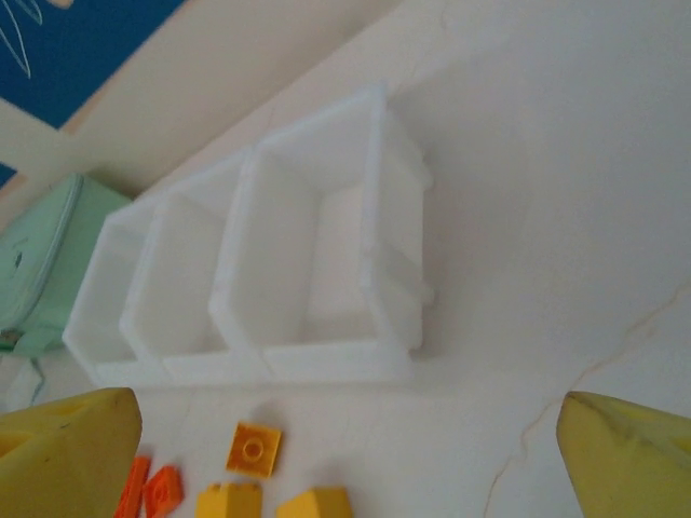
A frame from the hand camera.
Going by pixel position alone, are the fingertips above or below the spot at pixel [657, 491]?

above

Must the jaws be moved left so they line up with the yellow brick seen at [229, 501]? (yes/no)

yes

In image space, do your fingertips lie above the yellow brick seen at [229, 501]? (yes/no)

yes

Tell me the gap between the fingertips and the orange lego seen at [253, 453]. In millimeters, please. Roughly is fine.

233

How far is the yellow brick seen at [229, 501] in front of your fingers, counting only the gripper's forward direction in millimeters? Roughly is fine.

103

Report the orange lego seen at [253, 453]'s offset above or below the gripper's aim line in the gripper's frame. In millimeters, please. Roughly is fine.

down: 181

